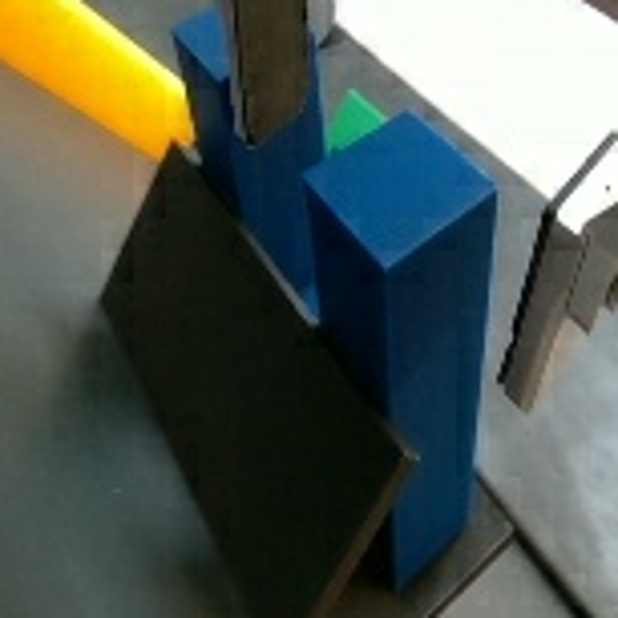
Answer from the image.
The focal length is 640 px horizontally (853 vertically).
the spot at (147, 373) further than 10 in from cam No
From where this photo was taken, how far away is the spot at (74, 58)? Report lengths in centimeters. 36.0 cm
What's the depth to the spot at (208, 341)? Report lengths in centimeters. 17.9 cm
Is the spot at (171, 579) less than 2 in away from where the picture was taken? No
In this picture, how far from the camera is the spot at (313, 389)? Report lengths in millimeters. 151 mm
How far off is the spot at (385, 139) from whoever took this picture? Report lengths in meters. 0.162 m
